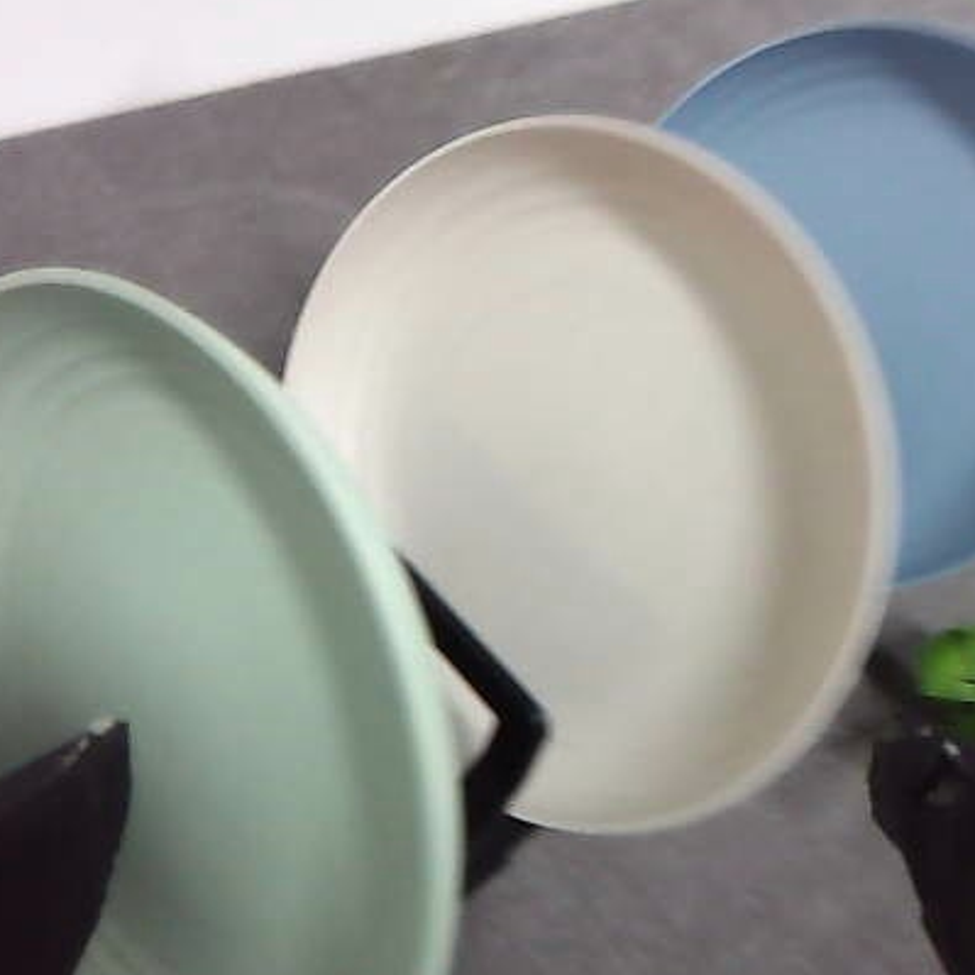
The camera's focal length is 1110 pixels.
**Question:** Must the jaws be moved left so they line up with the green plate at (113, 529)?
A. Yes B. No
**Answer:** A. Yes

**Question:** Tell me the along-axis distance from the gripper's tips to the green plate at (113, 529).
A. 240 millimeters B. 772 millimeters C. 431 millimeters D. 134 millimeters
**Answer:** D. 134 millimeters

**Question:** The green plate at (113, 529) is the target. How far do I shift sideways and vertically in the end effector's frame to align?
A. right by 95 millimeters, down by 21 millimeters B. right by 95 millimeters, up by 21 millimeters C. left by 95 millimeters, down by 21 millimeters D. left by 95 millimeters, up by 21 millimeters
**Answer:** C. left by 95 millimeters, down by 21 millimeters

